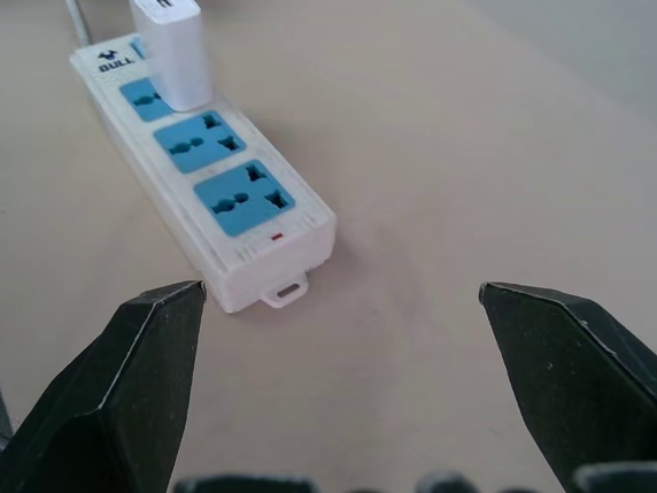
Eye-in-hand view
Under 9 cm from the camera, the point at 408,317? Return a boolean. false
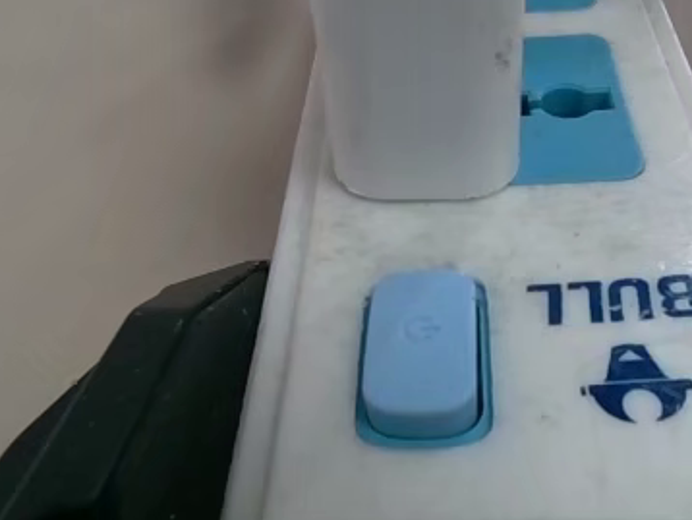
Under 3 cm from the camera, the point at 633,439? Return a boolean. false
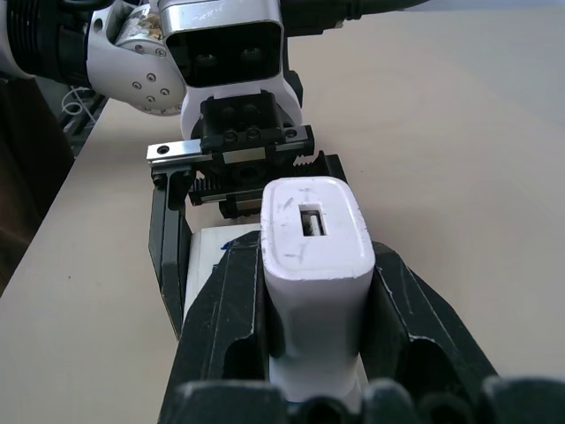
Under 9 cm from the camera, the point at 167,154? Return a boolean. false
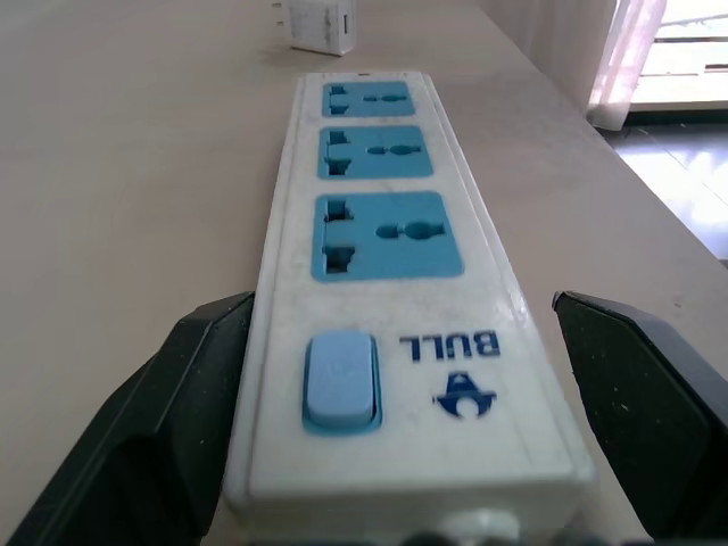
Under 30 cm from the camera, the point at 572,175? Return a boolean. true
